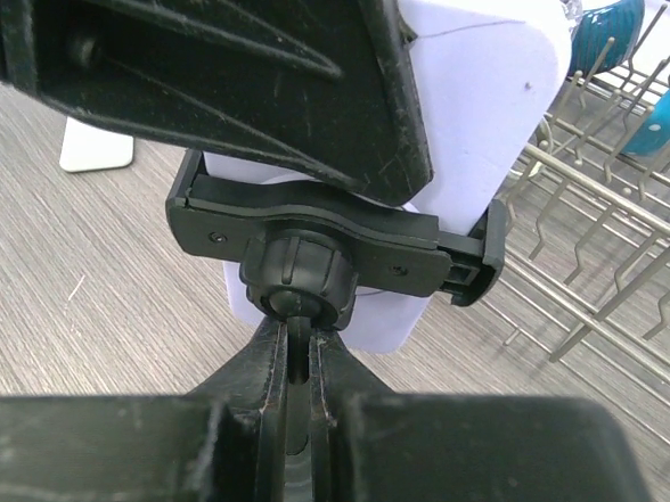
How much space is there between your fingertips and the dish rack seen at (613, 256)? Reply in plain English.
That's about 35.6 centimeters.
